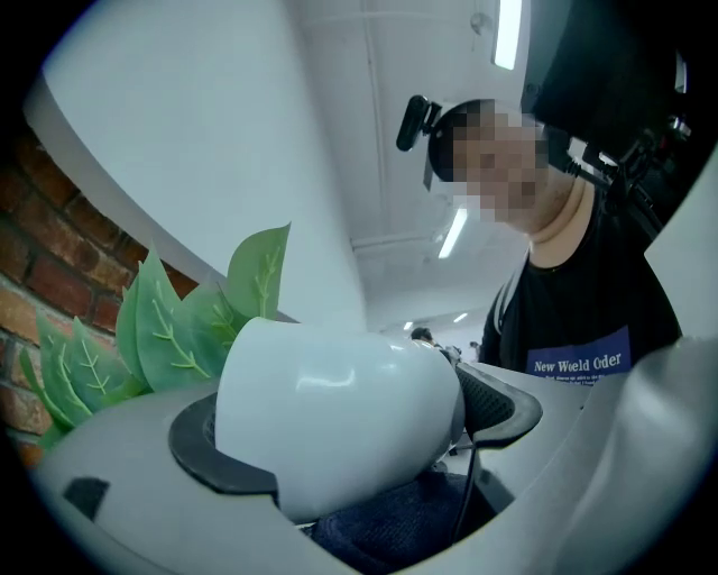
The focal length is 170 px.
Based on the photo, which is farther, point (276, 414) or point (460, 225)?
point (460, 225)

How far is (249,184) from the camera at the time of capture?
33.9 centimetres

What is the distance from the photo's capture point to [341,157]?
152.9cm

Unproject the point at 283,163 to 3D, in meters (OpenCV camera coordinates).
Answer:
(-0.305, -0.460, 0.516)

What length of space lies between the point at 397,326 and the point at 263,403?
3691 mm

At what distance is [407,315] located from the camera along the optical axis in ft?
11.67

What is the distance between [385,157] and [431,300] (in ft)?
9.62

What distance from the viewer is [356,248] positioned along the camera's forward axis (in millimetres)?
2473

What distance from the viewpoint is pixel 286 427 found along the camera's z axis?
0.04 m

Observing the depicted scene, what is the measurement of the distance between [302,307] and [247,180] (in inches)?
17.32

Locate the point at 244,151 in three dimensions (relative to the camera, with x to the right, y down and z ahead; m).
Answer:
(-0.300, -0.337, 0.302)

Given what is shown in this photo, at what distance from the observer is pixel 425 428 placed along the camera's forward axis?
0.05 m

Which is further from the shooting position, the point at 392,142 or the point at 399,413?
the point at 392,142

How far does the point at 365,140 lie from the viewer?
1393mm

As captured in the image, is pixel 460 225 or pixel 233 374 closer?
pixel 233 374

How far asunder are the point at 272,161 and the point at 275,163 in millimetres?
20

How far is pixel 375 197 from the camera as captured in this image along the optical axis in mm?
2018
